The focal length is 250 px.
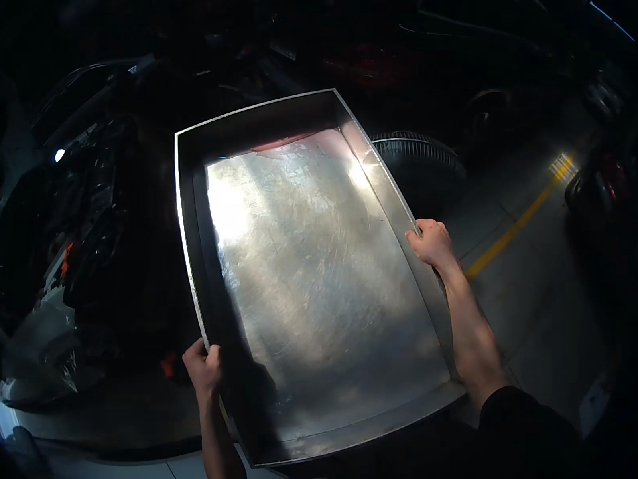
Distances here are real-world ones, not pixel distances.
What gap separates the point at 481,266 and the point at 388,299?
1332mm

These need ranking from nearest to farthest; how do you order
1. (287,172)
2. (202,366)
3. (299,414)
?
(202,366) → (299,414) → (287,172)

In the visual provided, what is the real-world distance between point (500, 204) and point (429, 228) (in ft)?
5.540

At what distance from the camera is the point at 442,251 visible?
15.40 inches

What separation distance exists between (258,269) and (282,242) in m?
0.082

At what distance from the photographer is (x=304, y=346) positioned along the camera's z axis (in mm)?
482

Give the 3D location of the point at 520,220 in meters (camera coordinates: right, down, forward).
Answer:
(1.724, -0.152, 1.579)

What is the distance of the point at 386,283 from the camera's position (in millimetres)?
521

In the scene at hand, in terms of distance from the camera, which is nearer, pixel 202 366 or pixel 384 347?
pixel 202 366

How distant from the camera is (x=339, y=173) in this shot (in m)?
0.620

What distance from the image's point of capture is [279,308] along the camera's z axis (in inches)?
20.11

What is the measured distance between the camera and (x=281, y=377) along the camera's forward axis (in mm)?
461

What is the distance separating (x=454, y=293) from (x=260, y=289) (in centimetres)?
39.3

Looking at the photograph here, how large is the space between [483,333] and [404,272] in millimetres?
237

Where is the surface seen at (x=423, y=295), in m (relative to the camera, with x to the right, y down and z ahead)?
(0.229, 0.122, 0.495)

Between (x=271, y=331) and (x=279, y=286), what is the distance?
0.327ft

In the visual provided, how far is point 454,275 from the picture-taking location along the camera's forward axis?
36.7 cm

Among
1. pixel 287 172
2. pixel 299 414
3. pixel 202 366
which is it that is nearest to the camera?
pixel 202 366

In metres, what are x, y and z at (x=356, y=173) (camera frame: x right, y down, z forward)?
(0.099, -0.173, 0.621)

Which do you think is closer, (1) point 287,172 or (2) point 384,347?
(2) point 384,347

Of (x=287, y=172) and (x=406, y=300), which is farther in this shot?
(x=287, y=172)

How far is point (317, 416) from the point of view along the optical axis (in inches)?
16.39

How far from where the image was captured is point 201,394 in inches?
12.97
